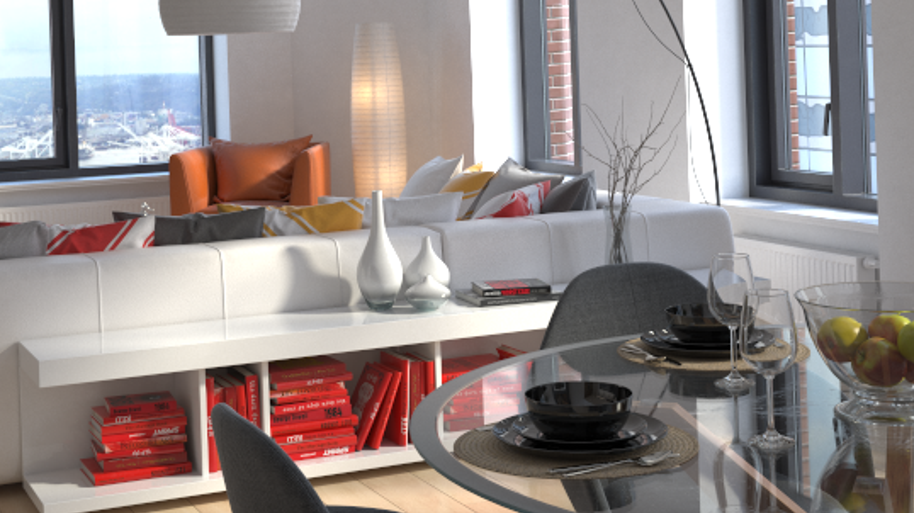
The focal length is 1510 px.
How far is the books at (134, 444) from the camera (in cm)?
472.4
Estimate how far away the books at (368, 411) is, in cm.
495.7
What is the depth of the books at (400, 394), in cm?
499.2
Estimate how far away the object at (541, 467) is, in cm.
222.5
